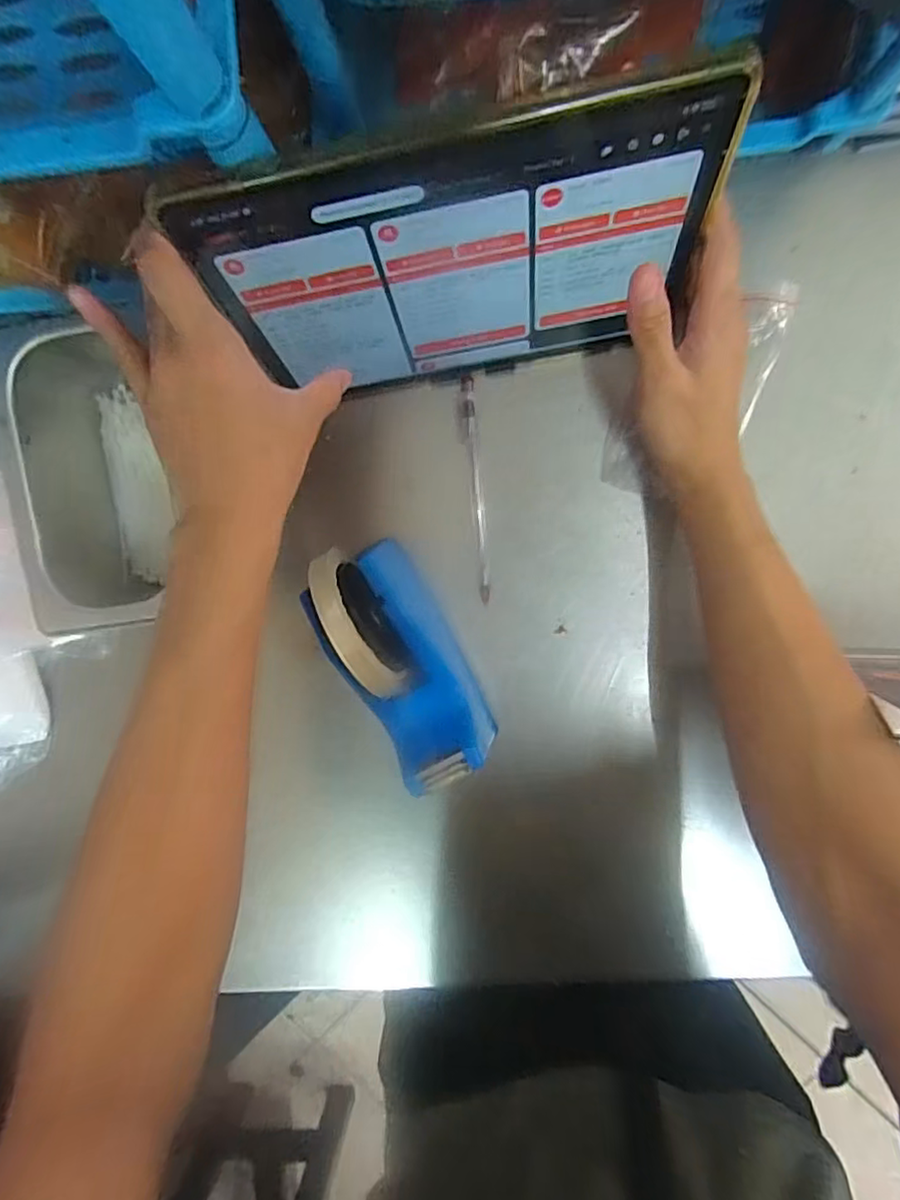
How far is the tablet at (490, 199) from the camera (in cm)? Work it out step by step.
Edges: (149, 218), (760, 72)
True size across the line of sight: about 33.2 cm
Apparent size = sqrt((760 - 149)^2 + (218 - 72)^2) = 628 px
Focal length: about 600 px
Distance from the camera = focal length * true size / apparent size = 600 * 33.2 / 628 = 31.7 cm
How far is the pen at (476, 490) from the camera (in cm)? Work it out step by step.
Edges: (465, 376), (485, 605)
True size across the line of sight: about 15.7 cm
Apparent size = sqrt((485 - 465)^2 + (605 - 376)^2) = 230 px
Distance from the camera = focal length * true size / apparent size = 600 * 15.7 / 230 = 41.0 cm
